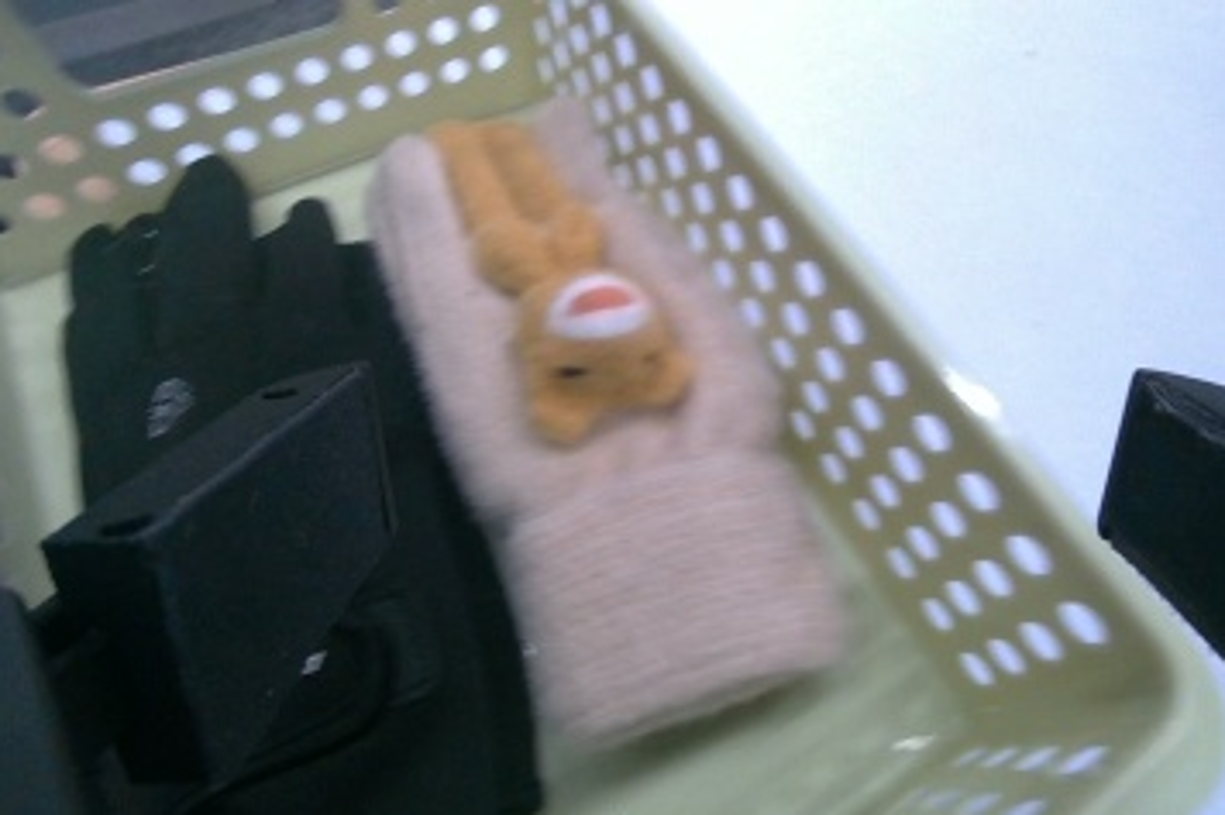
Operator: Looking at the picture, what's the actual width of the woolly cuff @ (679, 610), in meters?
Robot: 0.067m
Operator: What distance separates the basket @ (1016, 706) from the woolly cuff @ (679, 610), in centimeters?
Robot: 8.2cm
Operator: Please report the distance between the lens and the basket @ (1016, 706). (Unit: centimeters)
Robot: 17.1cm
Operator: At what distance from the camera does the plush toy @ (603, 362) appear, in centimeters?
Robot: 17.4cm
